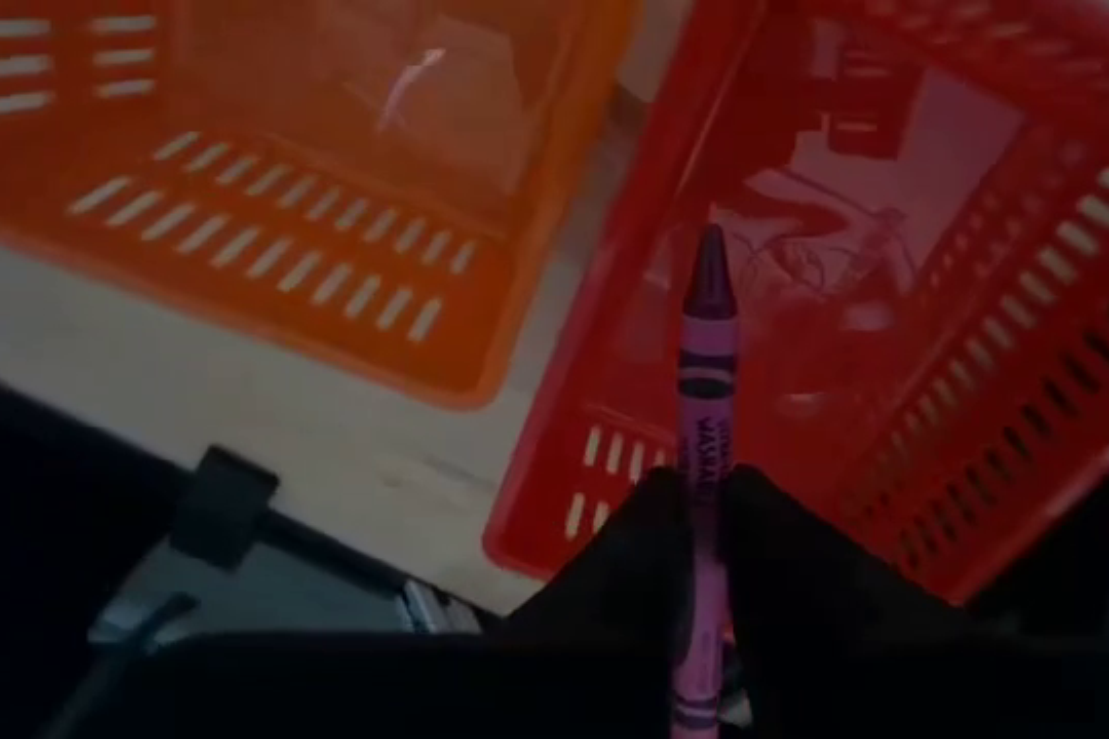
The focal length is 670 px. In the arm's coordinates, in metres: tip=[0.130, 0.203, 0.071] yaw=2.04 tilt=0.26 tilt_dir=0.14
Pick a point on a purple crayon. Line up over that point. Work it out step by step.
Purple crayon: at (705, 376)
Going straight down, the gripper lands at: (707, 265)
Gap right in the picture ≈ -0.001 m
Gap up in the picture ≈ 0.022 m (measured parallel to the ground, though from here the point appears below the landing spot)
Picture right, in the arm's axes = (cos(yaw), sin(yaw)) = (cos(2.04), sin(2.04)) = (-0.452, 0.892)
Picture up, in the arm's axes = (-sin(yaw), cos(yaw)) = (-0.892, -0.452)
Move = gap right · picture right + gap up · picture up = -0.001 · (-0.452, 0.892) + 0.022 · (-0.892, -0.452) = (-0.019, -0.011) m
Target = tip + move = (0.130, 0.203) + (-0.019, -0.011) = (0.111, 0.192) m
Distance to move = √((-0.019)² + (-0.011)²) = 0.022 m
Already lined up (within 0.02 m)? 0.022 ≥ 0.02, so no
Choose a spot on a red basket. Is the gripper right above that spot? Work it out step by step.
Red basket: at (992, 183)
Going straight down, the gripper lands at: (707, 265)
Gap right in the picture ≈ 0.067 m
Gap up in the picture ≈ 0.024 m
Picture right, in the arm's axes = (cos(yaw), sin(yaw)) = (cos(2.04), sin(2.04)) = (-0.452, 0.892)
Picture up, in the arm's axes = (-sin(yaw), cos(yaw)) = (-0.892, -0.452)
Move = gap right · picture right + gap up · picture up = 0.067 · (-0.452, 0.892) + 0.024 · (-0.892, -0.452) = (-0.052, 0.049) m
Target = tip + move = (0.130, 0.203) + (-0.052, 0.049) = (0.078, 0.252) m
Distance to move = √((-0.052)² + 0.049²) = 0.071 m
Lined up (within 0.02 m)? 0.071 ≥ 0.02, so no
